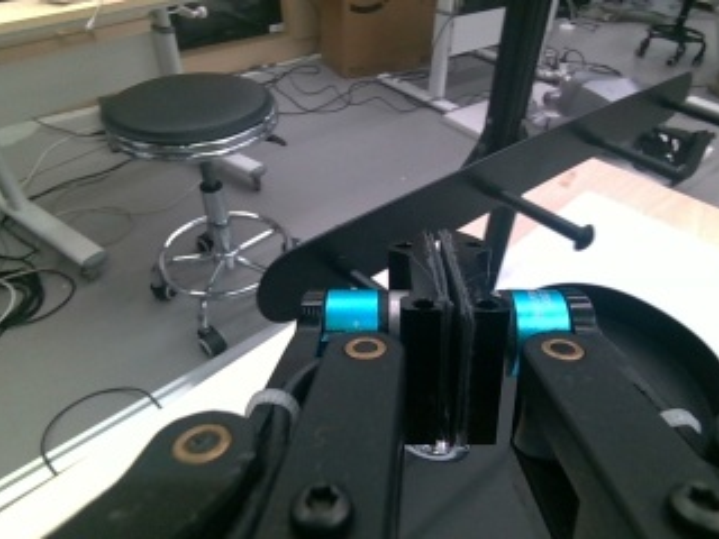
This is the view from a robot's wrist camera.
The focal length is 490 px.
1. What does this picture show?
A black robotic gripper with turquoise parts is in front of a long black bar with pegs, with a round black stool and cables on the grey floor behind.
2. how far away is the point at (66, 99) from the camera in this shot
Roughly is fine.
55 inches.
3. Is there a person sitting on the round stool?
No, the stool is empty.
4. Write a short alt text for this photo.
A black robot gripper near a pegged black bar in a cluttered workspace.
